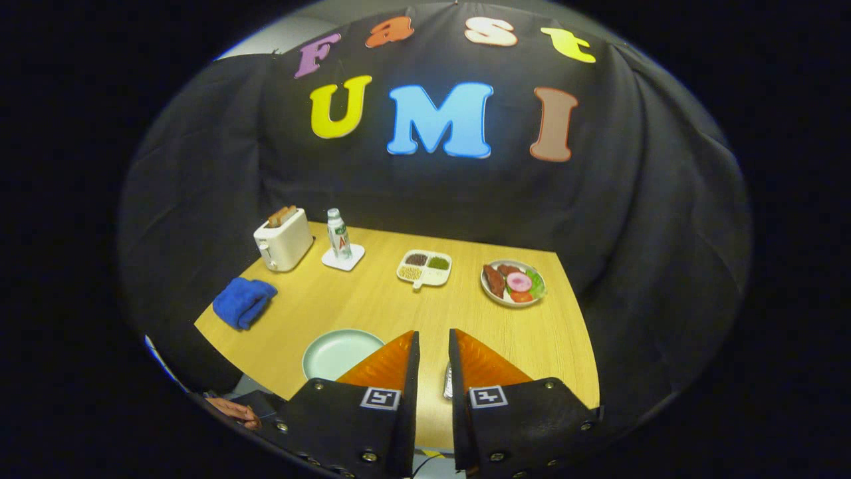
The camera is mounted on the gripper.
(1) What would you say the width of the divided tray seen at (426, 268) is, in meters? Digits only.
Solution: 0.16
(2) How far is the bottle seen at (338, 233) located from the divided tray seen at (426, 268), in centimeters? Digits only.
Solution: 31
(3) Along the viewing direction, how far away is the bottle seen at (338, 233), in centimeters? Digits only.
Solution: 65
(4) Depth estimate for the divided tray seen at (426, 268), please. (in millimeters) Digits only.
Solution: 681
